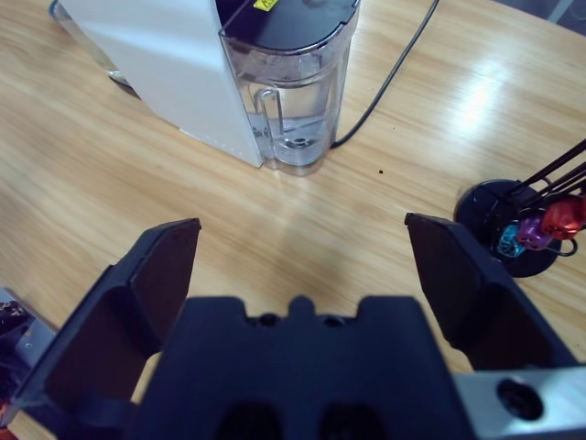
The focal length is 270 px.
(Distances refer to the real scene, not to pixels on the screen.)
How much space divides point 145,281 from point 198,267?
235mm

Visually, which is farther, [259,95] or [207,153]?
[207,153]

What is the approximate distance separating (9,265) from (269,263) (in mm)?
312

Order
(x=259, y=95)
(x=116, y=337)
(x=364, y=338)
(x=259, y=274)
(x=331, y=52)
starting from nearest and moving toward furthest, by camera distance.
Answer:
(x=364, y=338) → (x=116, y=337) → (x=331, y=52) → (x=259, y=95) → (x=259, y=274)

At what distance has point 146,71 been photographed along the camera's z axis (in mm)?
260

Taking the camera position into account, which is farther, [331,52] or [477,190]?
[477,190]

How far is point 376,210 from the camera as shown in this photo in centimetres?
31.2

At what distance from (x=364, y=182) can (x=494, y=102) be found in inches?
8.09

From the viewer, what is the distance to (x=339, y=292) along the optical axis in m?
0.29

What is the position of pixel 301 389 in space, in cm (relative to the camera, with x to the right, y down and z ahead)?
(0.0, 2.4, 4.3)

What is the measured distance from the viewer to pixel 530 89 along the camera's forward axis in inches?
13.73

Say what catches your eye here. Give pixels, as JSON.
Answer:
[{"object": "black cable", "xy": [391, 73]}]

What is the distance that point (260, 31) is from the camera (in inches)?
6.87

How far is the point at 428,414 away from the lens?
0.04 meters

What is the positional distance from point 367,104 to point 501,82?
0.18 metres

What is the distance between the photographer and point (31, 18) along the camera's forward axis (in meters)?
0.44

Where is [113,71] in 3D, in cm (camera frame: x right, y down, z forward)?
(-25.3, -21.9, 36.1)

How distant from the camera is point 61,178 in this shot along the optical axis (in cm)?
34.2
